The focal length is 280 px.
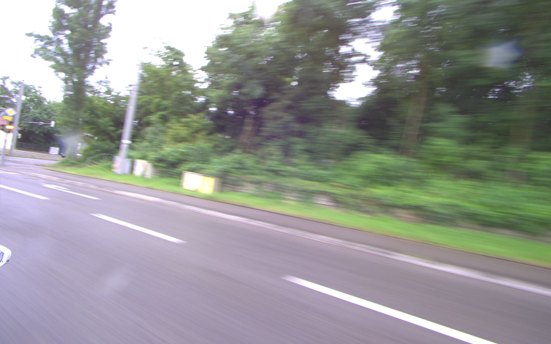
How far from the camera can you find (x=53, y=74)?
22.9m

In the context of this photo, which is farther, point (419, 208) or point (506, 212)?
point (419, 208)

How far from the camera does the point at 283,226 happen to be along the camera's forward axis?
8998 millimetres

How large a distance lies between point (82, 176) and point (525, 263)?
22956 mm

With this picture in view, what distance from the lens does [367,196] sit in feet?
37.8

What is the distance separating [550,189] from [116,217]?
1402cm

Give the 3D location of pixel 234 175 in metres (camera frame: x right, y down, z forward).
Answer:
(-2.32, -0.21, 15.68)

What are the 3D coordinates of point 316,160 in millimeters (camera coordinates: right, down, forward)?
(2282, -1061, 16383)

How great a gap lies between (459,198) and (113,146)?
1164 inches

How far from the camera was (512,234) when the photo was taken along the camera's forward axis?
9223 mm

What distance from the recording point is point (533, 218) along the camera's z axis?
28.4 ft

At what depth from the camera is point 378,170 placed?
11.6 meters

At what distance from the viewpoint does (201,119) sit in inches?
937

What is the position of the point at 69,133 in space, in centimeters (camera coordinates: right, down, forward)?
(-1978, -427, 2700)

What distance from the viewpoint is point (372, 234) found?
30.8ft

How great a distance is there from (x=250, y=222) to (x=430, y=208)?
6.44 m

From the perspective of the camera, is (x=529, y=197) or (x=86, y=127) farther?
(x=86, y=127)

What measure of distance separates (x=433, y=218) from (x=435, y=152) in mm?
2769

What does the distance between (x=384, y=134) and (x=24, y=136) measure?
7691 centimetres

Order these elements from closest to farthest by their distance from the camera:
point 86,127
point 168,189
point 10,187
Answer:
1. point 10,187
2. point 168,189
3. point 86,127

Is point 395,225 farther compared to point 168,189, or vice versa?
point 168,189

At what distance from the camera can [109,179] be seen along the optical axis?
686 inches

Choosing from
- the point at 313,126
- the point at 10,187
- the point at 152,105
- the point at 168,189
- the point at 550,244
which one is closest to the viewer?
the point at 550,244
